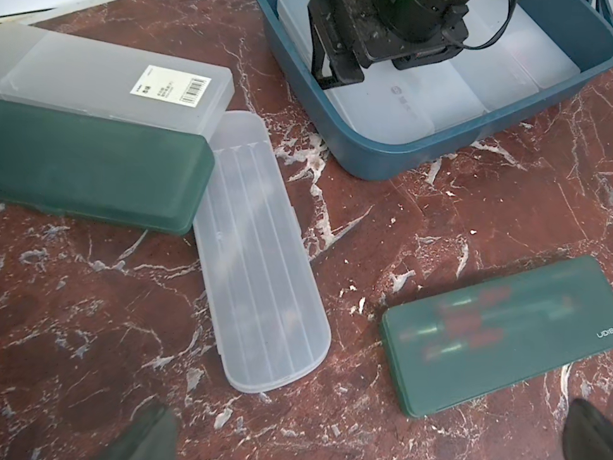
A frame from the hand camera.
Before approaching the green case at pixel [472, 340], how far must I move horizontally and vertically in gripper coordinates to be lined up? Move 7.7 centimetres right and 15.5 centimetres down.
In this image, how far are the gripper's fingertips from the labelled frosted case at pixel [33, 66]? My estimate: 40.7 centimetres.
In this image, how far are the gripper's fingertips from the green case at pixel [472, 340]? My estimate: 23.9 centimetres.
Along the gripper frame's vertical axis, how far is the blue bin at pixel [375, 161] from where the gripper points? You'd move 6.1 centimetres down.
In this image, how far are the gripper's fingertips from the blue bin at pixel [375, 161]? My estimate: 26.4 centimetres.
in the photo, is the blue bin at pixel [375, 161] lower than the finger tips No.
